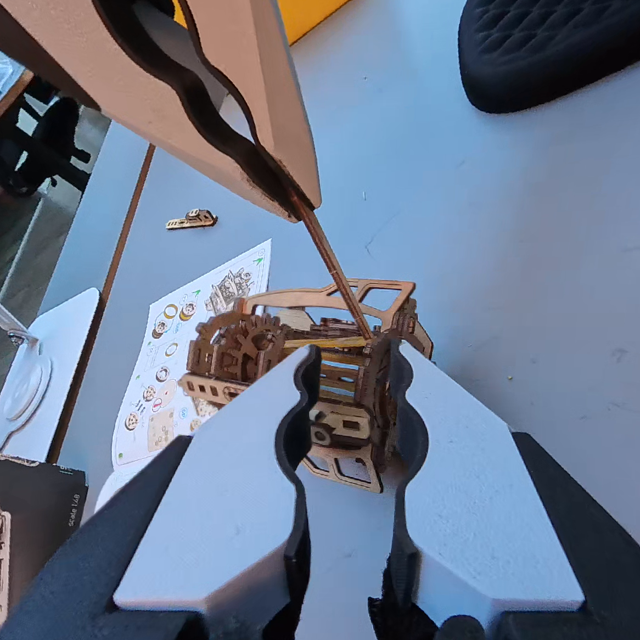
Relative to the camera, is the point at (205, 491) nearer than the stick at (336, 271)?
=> yes
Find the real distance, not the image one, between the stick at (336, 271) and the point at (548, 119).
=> 163 millimeters
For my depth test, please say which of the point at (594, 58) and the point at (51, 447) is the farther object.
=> the point at (51, 447)
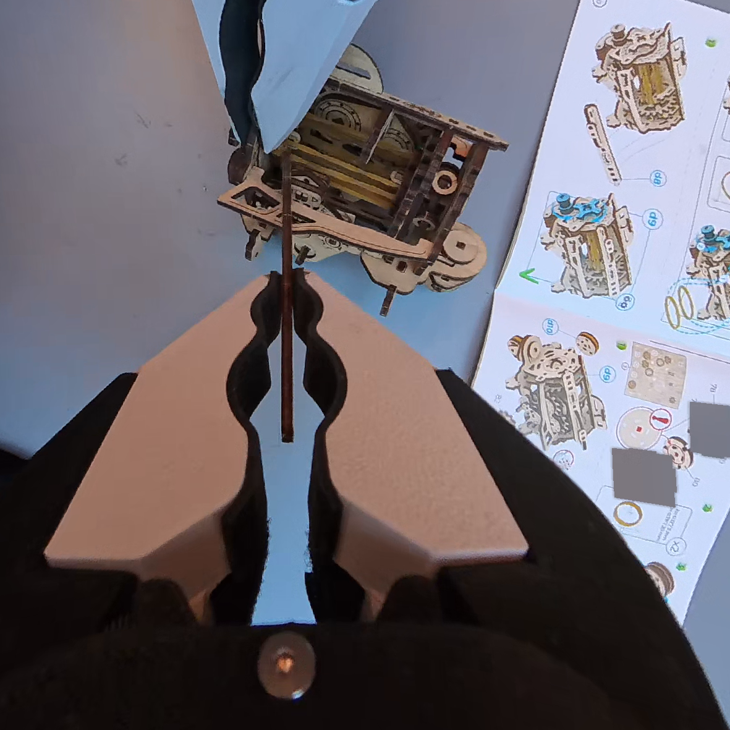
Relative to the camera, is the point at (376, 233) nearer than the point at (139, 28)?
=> yes
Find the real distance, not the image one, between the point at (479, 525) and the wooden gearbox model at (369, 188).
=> 135 millimeters
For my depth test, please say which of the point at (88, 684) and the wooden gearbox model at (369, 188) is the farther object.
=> the wooden gearbox model at (369, 188)
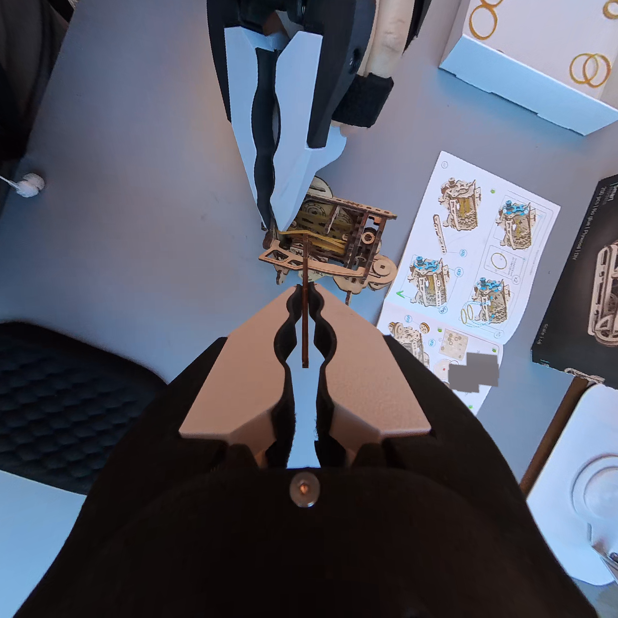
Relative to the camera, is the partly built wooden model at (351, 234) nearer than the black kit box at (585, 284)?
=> yes
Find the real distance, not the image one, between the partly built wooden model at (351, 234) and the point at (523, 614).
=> 173 millimeters
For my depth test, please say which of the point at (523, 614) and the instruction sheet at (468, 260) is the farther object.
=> the instruction sheet at (468, 260)
